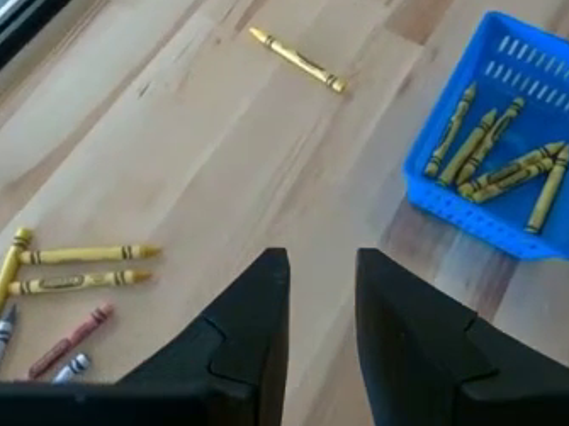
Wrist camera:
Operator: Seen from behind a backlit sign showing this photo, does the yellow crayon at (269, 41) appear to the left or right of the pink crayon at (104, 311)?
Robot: Left.
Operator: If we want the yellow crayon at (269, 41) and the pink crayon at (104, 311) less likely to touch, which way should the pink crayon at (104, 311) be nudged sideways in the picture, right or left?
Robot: Left.
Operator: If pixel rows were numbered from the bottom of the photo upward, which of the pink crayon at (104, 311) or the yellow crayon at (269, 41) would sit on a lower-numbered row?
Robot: The pink crayon.
